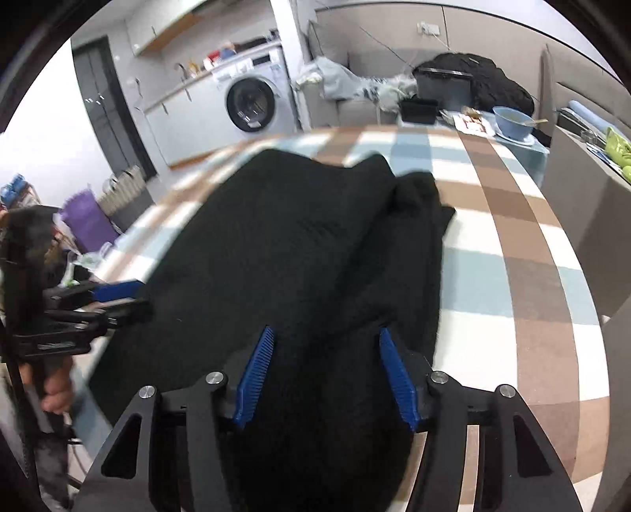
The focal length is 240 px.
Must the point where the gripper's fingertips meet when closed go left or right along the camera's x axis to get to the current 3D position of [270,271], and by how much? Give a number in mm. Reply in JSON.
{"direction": "left", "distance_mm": 42}

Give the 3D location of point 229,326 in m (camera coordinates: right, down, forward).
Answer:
(-0.066, 0.039, 0.158)

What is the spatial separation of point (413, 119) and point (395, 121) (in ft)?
2.174

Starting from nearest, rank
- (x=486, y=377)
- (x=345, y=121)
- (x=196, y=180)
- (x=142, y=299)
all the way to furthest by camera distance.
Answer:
(x=486, y=377) → (x=142, y=299) → (x=196, y=180) → (x=345, y=121)

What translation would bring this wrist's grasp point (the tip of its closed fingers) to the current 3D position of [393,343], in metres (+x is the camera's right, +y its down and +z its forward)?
(0.030, -0.004, -0.027)

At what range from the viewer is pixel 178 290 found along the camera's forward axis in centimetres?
18.2

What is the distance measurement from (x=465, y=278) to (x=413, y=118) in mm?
884

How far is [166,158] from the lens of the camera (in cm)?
247.0

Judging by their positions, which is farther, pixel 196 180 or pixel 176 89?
pixel 176 89

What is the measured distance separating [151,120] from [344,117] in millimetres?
2610

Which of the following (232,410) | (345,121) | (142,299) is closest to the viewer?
(232,410)

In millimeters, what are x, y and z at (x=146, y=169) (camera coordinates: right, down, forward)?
(-2347, -1356, 2341)

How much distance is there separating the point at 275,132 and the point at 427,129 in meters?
1.779

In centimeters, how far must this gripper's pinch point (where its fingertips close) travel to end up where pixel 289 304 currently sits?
4.1

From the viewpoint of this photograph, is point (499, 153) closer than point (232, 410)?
No

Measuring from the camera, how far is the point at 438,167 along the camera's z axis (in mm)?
310

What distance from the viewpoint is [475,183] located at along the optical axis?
0.879ft

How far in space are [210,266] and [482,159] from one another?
433 millimetres

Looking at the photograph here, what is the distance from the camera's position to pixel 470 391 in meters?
0.068

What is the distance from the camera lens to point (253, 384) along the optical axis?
80 mm

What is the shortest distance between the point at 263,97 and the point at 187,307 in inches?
81.51

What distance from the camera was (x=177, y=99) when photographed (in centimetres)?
178.3

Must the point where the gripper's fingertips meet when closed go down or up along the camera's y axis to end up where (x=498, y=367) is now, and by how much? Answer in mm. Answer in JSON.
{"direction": "down", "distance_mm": 28}

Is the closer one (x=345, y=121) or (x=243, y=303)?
(x=243, y=303)

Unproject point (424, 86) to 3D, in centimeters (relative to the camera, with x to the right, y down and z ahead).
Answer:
(46.1, -85.5, 79.1)

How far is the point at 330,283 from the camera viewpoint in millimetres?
161

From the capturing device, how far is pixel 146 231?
357 millimetres
